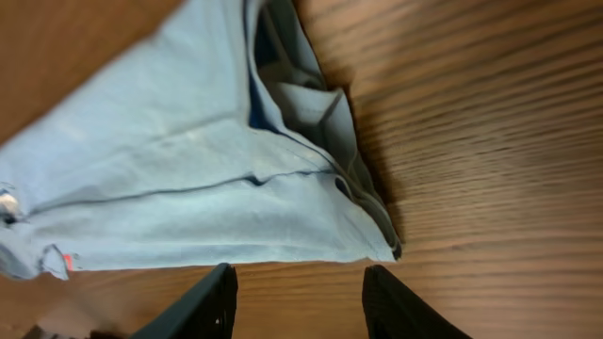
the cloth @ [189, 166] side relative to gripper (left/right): Left.
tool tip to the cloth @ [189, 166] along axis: 0.121 metres.
